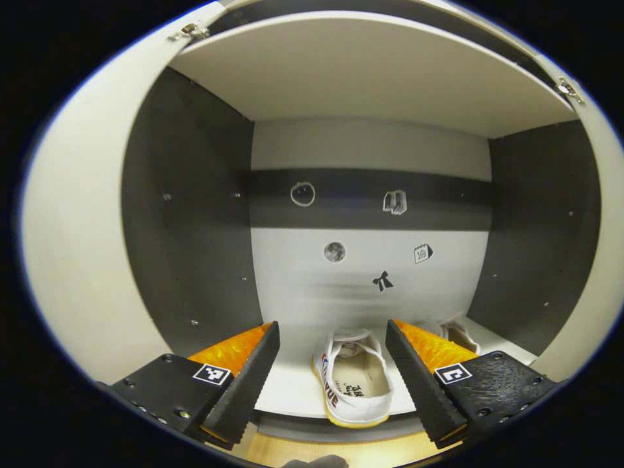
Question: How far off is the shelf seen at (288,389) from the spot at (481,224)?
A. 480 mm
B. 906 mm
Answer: A

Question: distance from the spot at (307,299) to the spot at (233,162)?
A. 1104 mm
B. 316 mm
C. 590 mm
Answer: B

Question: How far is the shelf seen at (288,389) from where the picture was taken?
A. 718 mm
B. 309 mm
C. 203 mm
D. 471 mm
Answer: C

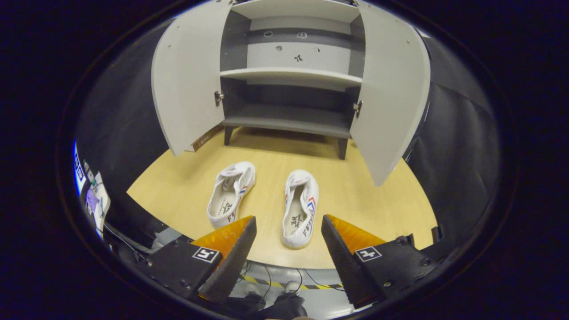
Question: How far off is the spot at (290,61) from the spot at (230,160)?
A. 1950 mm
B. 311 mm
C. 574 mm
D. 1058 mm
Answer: C

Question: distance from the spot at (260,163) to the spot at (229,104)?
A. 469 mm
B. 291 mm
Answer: B

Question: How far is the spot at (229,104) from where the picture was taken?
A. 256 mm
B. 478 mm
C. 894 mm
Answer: B

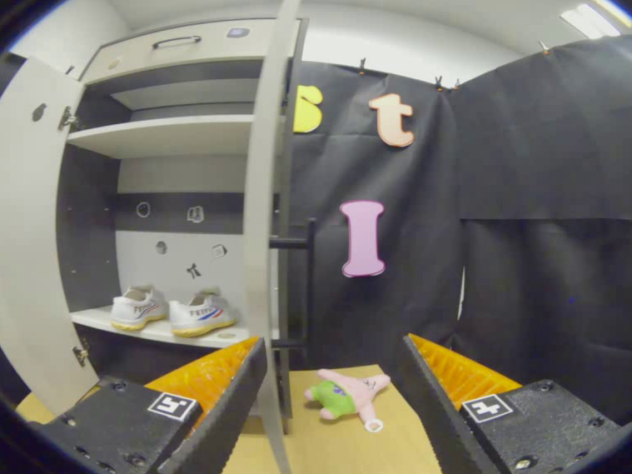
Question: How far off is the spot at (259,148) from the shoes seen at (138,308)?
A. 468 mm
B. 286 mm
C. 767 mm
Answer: A

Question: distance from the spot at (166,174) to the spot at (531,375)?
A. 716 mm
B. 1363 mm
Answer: B

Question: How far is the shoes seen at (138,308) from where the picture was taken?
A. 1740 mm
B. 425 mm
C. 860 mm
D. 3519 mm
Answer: B

